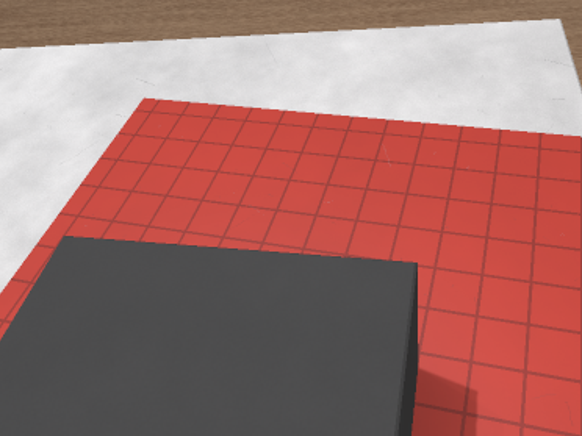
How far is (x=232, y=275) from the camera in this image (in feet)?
0.489

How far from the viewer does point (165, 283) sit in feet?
0.500

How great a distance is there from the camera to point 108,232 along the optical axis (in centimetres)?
28.3

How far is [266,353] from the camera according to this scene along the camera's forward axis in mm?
131

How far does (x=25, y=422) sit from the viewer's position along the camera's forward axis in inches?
5.25

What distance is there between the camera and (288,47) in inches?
14.49

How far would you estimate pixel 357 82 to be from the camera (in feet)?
1.080

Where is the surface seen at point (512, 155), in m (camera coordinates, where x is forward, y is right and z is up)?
(0.260, 0.120, 0.034)

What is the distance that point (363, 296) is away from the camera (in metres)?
0.135
